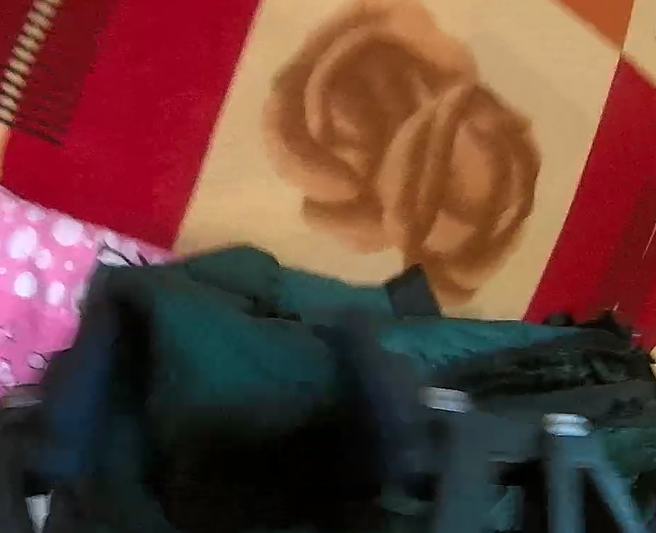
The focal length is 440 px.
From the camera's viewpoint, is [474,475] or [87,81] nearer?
[474,475]

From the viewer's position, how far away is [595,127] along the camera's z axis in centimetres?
27.9

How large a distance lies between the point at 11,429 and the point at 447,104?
0.877 ft

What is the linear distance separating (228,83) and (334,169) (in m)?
0.079

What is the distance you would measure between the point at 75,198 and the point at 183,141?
0.252 ft

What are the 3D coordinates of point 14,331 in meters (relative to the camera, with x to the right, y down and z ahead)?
(-0.146, 0.036, 0.169)

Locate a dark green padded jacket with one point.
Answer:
(233, 356)

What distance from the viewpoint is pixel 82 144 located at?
222 millimetres

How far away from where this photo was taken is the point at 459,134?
26.2cm

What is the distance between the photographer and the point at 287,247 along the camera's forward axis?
26.5 centimetres

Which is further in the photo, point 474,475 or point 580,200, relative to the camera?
point 580,200

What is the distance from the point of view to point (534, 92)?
26.1cm

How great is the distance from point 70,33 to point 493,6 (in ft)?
0.880

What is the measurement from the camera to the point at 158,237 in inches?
9.82

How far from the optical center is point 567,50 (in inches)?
9.89

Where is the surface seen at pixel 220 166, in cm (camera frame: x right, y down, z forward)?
(-6.2, -5.7, 24.3)

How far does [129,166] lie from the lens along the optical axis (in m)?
0.233

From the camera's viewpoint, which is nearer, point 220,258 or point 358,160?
point 220,258
